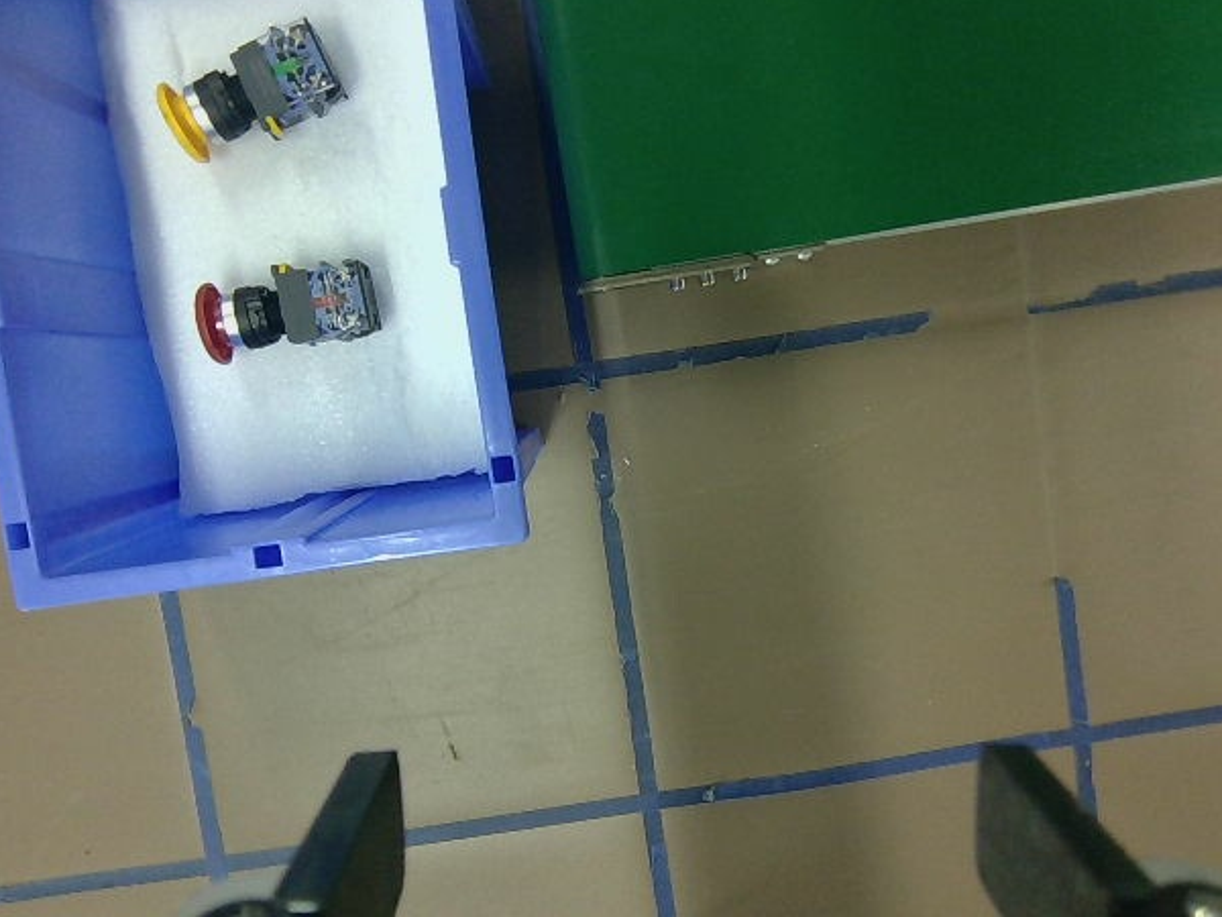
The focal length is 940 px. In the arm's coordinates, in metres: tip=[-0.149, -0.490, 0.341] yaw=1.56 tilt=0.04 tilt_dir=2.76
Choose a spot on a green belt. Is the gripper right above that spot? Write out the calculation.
Green belt: at (868, 84)
Going straight down, the gripper lands at: (623, 493)
Gap right in the image ≈ 0.110 m
Gap up in the image ≈ 0.193 m
Image right, in the arm's axes = (cos(yaw), sin(yaw)) = (cos(1.56), sin(1.56)) = (0.011, 1.000)
Image up, in the arm's axes = (-sin(yaw), cos(yaw)) = (-1.000, 0.011)
Move = gap right · image right + gap up · image up = 0.110 · (0.011, 1.000) + 0.193 · (-1.000, 0.011) = (-0.192, 0.112) m
Goal = tip + move = (-0.149, -0.490) + (-0.192, 0.112) = (-0.341, -0.378) m
Length of the move = √((-0.192)² + 0.112²) = 0.222 m
Lined up (within 0.02 m)? 0.222 ≥ 0.02, so no
